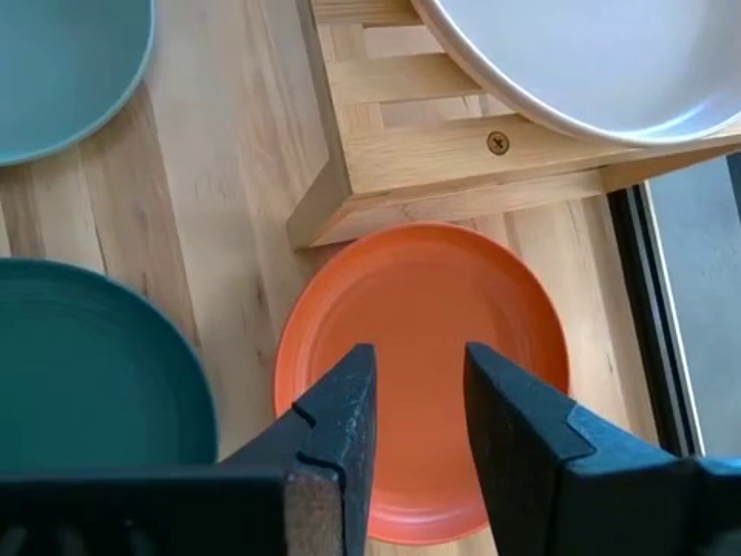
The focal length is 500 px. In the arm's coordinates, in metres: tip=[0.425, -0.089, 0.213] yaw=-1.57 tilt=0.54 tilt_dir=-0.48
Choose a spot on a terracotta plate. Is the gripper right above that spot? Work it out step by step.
Terracotta plate: at (423, 334)
Going straight down, the gripper lands at: (305, 346)
Offset right in the picture ≈ 0.080 m
Offset up in the picture ≈ 0.008 m
Picture right, in the arm's axes = (cos(yaw), sin(yaw)) = (cos(-1.57), sin(-1.57)) = (0.001, -1.000)
Picture up, in the arm's axes = (-sin(yaw), cos(yaw)) = (1.000, 0.001)
Move = offset right × picture right + offset up × picture up = 0.080 × (0.001, -1.000) + 0.008 × (1.000, 0.001) = (0.008, -0.080) m
Target = tip + move = (0.425, -0.089) + (0.008, -0.080) = (0.433, -0.169) m
Distance to move = √(0.008² + (-0.080)²) = 0.080 m
Lined up (within 0.02 m)? 0.080 ≥ 0.02, so no
